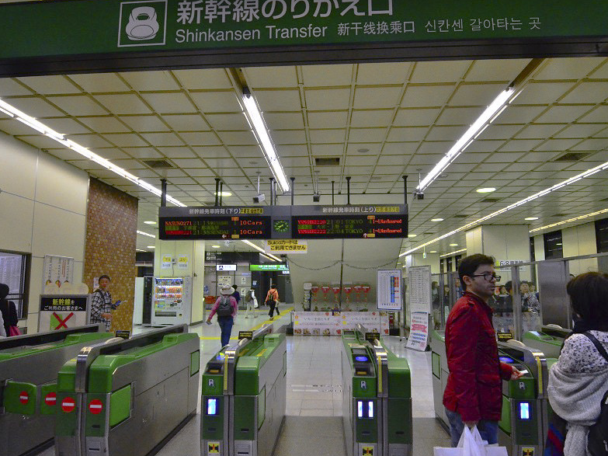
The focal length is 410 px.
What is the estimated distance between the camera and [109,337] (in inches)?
193

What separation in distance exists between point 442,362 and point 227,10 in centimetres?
391

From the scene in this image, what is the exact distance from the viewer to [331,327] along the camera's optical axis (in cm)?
1220

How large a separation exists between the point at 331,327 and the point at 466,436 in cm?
1034

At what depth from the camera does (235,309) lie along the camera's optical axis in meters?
8.50

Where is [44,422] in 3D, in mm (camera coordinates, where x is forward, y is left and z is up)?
(3942, 2561, -1919)

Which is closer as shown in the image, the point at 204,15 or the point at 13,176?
the point at 204,15

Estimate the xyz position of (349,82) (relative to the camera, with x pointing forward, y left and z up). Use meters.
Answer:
(4.80, -0.52, 1.68)

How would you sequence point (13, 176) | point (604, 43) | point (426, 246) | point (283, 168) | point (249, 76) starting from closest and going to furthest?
1. point (604, 43)
2. point (249, 76)
3. point (13, 176)
4. point (283, 168)
5. point (426, 246)

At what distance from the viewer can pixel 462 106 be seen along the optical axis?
5377mm

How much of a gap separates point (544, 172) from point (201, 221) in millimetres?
6961

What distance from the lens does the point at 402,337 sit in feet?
38.6

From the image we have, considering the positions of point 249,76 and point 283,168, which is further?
point 283,168

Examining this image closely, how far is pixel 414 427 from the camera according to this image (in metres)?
4.42

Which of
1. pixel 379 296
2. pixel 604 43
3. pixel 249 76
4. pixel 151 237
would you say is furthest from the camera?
pixel 151 237

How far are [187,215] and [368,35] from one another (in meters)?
6.06

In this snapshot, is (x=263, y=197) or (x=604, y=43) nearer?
(x=604, y=43)

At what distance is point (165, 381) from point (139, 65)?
3.03 meters

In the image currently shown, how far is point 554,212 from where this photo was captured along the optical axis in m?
12.8

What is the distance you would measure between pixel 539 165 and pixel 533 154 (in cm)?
87

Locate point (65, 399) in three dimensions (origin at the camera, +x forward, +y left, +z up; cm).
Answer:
(302, 180, -130)

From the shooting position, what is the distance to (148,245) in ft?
73.3

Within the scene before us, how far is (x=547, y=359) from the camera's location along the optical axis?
321 cm
